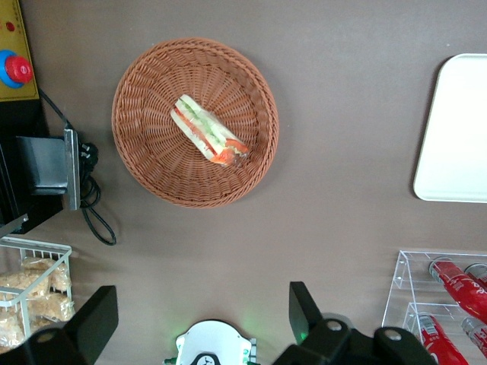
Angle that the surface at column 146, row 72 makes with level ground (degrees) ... 57
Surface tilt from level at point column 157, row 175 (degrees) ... 54
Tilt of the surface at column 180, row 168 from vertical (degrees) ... 90
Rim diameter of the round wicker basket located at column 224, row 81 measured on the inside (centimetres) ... 27.1
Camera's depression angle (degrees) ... 71
